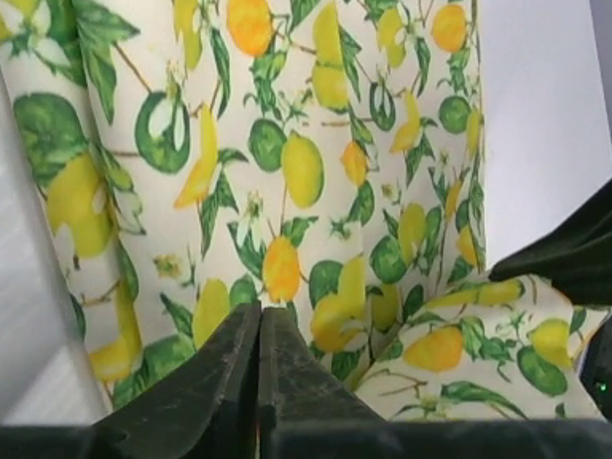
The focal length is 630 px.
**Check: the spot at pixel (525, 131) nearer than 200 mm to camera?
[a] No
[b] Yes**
a

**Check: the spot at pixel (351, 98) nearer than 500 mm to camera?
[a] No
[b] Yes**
b

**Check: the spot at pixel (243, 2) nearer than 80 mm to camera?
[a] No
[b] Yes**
a

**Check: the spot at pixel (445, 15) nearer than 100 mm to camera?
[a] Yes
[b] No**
b

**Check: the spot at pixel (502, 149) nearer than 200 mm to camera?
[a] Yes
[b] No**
b

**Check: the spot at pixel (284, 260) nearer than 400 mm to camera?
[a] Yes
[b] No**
a

